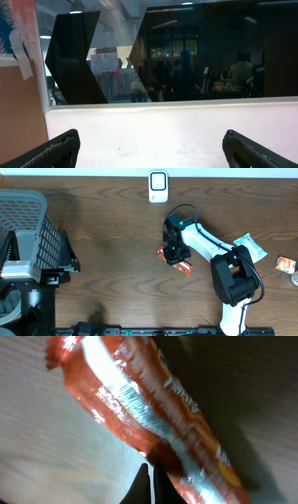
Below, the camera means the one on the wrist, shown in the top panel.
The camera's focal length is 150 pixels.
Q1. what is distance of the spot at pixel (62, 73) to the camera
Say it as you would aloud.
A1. seven hundred twenty-six millimetres

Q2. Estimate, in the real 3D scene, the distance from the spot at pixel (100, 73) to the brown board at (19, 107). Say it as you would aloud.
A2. three hundred thirty-four millimetres

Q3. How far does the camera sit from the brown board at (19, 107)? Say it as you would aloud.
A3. five hundred seventy-eight millimetres

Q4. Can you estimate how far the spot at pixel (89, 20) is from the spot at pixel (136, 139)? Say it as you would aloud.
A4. five hundred eighty-five millimetres

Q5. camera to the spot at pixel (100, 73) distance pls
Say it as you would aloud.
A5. seven hundred sixteen millimetres

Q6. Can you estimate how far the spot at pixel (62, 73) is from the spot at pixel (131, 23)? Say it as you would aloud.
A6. four hundred six millimetres

